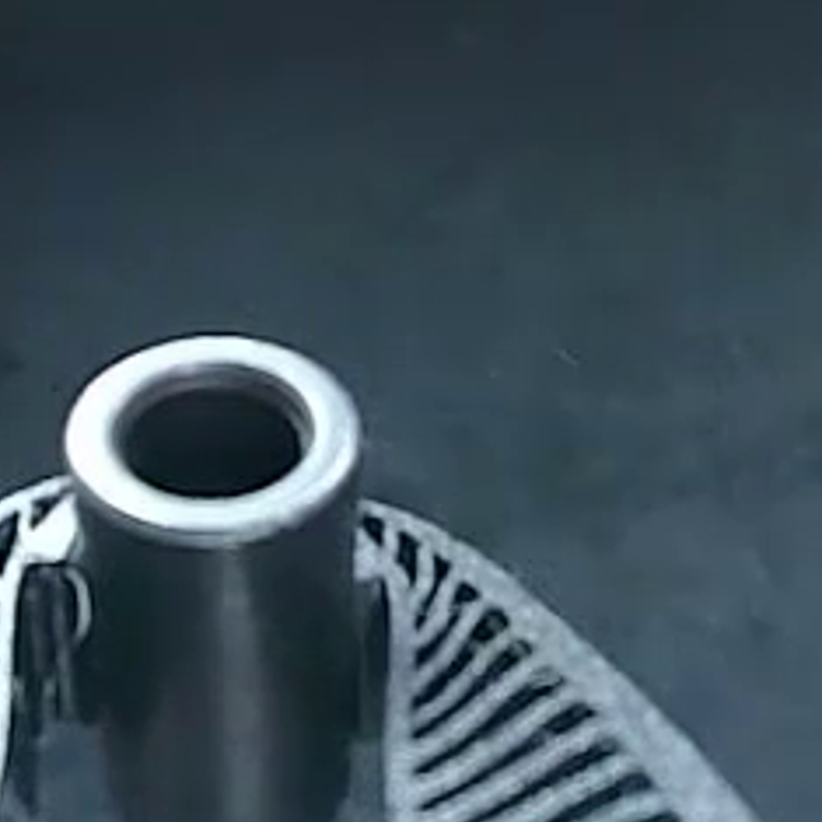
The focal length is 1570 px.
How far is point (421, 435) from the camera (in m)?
0.270
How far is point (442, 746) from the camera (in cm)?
10.1
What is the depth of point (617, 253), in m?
0.285
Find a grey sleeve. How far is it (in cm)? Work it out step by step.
Pixel: (204, 596)
Opposite edges: (88, 607), (361, 602)
Size in pixels = sqrt((361 - 88)**2 + (607 - 602)**2) = 273 px
Real size ~ 1.9 cm
Distance from the camera = focal length * real size / size in pixels = 1570 * 1.9 / 273 = 10.9 cm
